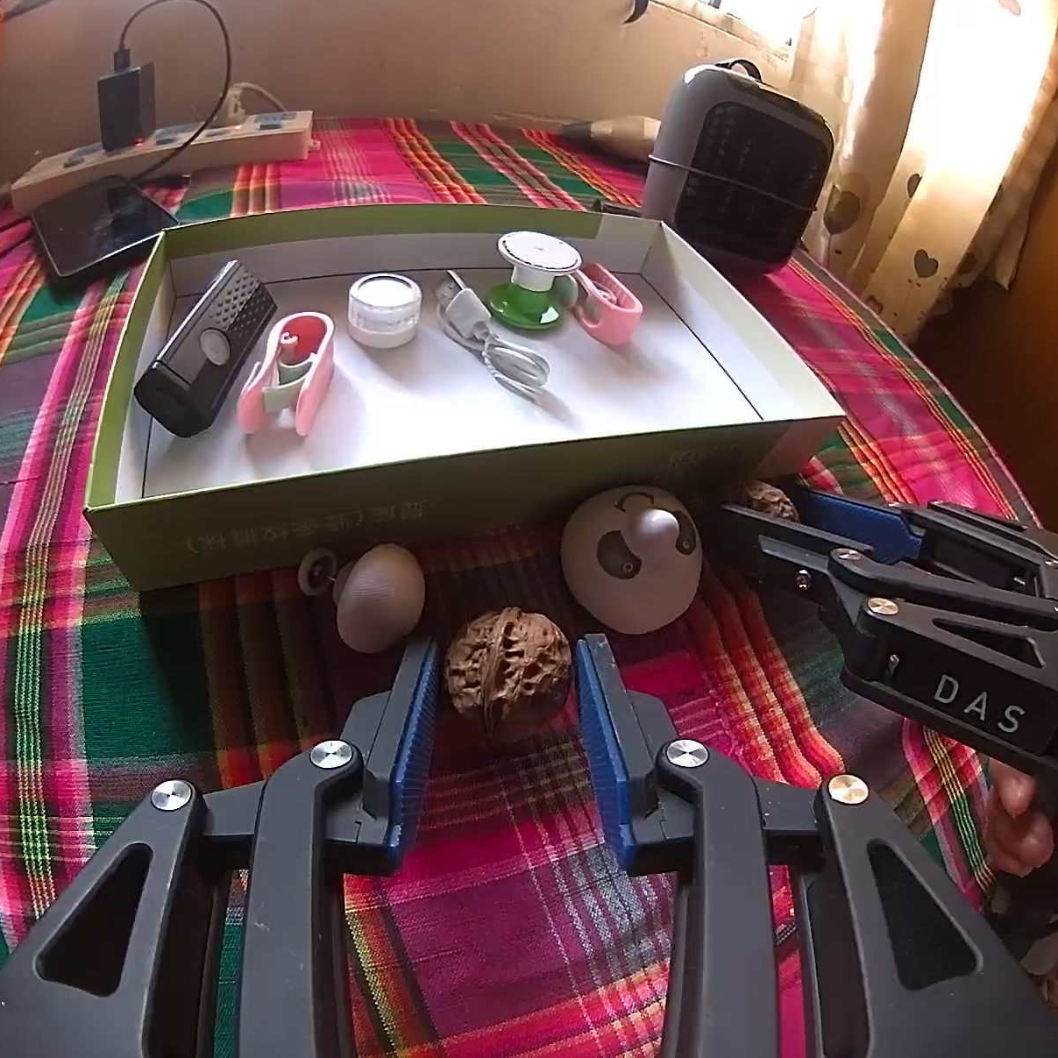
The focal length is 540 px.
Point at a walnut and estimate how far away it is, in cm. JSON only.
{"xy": [508, 663], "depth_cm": 11.0}
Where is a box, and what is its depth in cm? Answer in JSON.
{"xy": [489, 466], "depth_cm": 12.7}
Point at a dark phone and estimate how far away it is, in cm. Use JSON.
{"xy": [100, 229], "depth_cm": 20.7}
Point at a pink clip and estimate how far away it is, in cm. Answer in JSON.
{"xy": [294, 371], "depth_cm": 15.9}
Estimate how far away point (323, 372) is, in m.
0.161
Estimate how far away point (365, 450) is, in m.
0.161
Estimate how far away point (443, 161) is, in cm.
34.6
